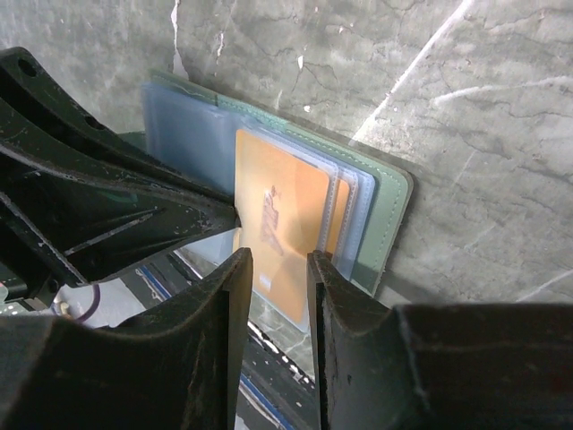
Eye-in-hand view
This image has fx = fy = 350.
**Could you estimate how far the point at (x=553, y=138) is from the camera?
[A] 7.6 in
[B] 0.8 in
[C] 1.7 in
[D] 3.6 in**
D

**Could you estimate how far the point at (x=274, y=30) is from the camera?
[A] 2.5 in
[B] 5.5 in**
B

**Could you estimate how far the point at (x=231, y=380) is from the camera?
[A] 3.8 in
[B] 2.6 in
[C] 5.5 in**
A

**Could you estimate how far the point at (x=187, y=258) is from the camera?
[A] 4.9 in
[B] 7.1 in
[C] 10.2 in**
C

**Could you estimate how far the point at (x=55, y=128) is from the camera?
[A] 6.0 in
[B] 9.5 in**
A

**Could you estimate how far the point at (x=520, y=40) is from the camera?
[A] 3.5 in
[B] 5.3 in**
A

